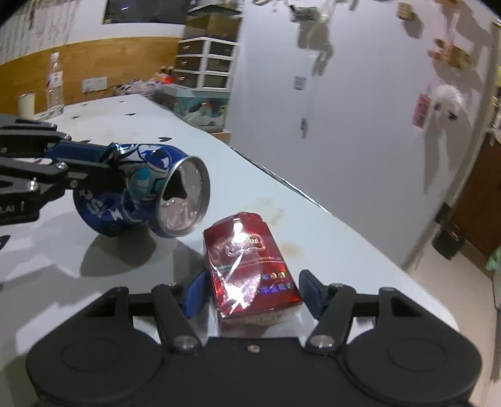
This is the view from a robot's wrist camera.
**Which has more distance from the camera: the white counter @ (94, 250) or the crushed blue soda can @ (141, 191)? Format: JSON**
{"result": "white counter"}

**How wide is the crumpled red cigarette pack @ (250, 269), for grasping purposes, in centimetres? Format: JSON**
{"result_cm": 4.4}

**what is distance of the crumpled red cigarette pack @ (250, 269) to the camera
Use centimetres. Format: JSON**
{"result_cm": 12.9}

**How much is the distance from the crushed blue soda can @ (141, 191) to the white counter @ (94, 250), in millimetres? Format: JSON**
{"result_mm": 100}

